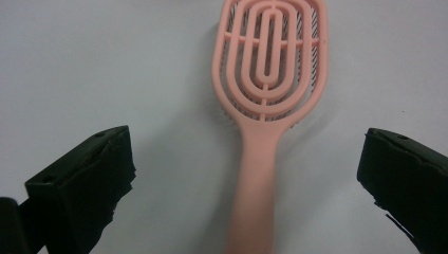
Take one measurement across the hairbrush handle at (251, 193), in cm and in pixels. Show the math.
Real size ≈ 2.2 cm
Endpoints: (236, 193), (274, 194)
Apparent size = √((274 - 236)² + (194 - 193)²) = 38 px
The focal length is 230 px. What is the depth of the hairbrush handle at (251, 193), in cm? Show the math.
Distance from the camera = focal length × real size / apparent size = 230 × 2.2 / 38 = 13.3 cm
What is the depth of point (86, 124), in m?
0.182
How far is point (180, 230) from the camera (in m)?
0.151
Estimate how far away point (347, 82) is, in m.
0.176
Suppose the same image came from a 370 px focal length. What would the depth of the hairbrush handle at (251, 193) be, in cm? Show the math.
Distance from the camera = focal length × real size / apparent size = 370 × 2.2 / 38 = 21.4 cm
